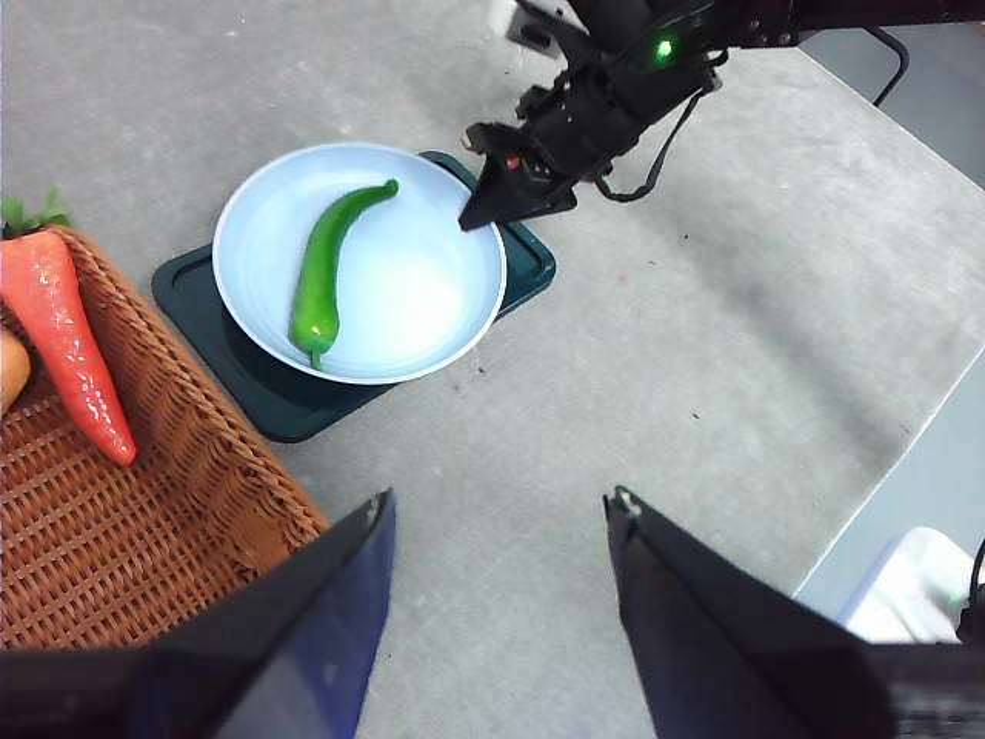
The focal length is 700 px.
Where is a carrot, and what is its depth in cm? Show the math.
Location: (39, 284)
Endpoints: (22, 236), (90, 438)
Size in pixels = √((90 − 22)² + (438 − 236)²) = 213 px
True size ≈ 11.7 cm
Depth = focal length × true size ÷ size in pixels = 700 × 11.7 ÷ 213 = 38.5 cm
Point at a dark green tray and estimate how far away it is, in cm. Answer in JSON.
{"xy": [288, 404], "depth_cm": 45.1}
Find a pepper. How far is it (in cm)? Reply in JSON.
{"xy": [316, 308], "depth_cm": 45.8}
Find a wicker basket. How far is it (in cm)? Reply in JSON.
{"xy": [117, 553], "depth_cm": 37.4}
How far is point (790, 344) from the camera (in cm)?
58.8
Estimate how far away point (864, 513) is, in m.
0.52
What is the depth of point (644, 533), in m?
0.11
